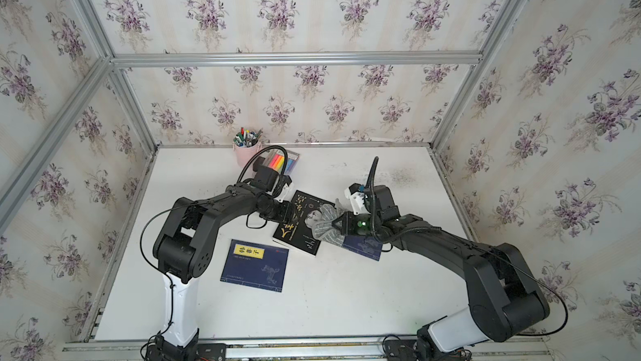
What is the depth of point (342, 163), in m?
1.181
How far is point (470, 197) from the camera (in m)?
1.082
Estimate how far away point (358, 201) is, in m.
0.850
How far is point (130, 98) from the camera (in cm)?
106.6
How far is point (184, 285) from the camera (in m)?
0.555
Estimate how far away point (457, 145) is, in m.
1.164
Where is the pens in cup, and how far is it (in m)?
(245, 138), 1.123 m
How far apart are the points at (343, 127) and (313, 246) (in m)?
0.542
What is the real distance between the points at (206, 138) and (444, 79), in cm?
93.6
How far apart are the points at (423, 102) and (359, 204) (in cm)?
56.2
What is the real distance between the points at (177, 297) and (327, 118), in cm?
87.2
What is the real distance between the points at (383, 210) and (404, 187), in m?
0.442
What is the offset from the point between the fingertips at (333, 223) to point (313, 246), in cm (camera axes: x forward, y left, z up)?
2.4, 5.8, -7.6
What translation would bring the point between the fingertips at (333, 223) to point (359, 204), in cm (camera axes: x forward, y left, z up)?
-6.4, -6.3, 6.5
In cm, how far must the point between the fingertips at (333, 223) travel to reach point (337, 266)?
13.0
